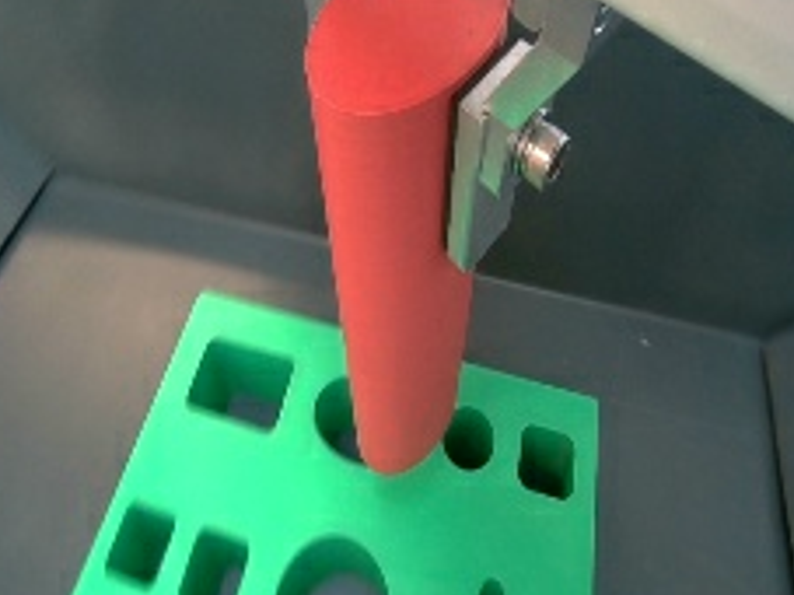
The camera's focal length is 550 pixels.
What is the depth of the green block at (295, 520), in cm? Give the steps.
Actual size ≈ 23.6 cm
Opposite edges: (106, 515), (592, 530)
Size in pixels = sqrt((592 - 106)^2 + (530 - 515)^2) = 486 px
Distance = focal length * actual size / size in pixels = 550 * 23.6 / 486 = 26.7 cm
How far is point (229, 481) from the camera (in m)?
0.27
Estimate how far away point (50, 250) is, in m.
0.41
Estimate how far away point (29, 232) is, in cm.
41.9
